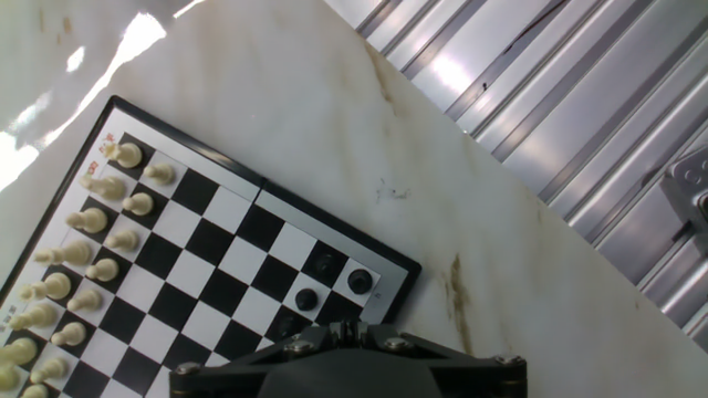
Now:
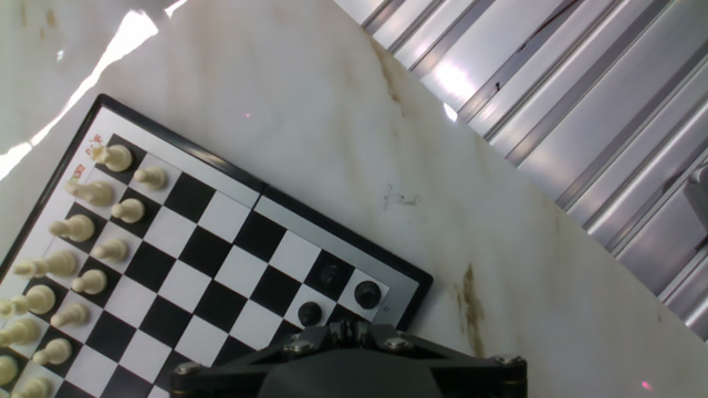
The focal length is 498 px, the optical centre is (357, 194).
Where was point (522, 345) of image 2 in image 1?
[507, 332]
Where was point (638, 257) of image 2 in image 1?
[618, 245]
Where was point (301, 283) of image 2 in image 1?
[298, 271]
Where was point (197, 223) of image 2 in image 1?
[202, 216]
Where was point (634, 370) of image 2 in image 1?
[613, 355]
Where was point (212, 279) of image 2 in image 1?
[216, 267]
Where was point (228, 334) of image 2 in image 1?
[230, 318]
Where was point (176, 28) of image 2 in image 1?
[183, 31]
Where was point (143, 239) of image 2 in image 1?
[152, 230]
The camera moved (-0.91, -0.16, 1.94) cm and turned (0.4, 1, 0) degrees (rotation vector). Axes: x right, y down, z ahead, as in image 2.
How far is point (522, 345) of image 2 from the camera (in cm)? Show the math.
Match in image 1: (507, 332)
Lens distortion: small
Without the rotation = (507, 332) rotated by (-0.4, -1, 0) degrees = (498, 335)
Parallax in x = 498 - 522 = -24 px
Pixels from centre = 498 - 357 = 141 px
Depth = (focal length * move right - pixels from centre * move ahead) / parallax = (498 * (-0.91) - 141 * 1.94) / (-24) = (-453.18 - 273.54) / (-24) = -726.72 / (-24) = 30.3 cm
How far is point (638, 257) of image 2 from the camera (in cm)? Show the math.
Match in image 1: (618, 245)
Lens distortion: small
Without the rotation = (618, 245) rotated by (-0.4, -1, 0) degrees = (607, 248)
Parallax in x = 607 - 638 = -31 px
Pixels from centre = 607 - 357 = 250 px
Depth = (focal length * move right - pixels from centre * move ahead) / parallax = (498 * (-0.91) - 250 * 1.94) / (-31) = (-453.18 - 485) / (-31) = -938.18 / (-31) = 30.3 cm
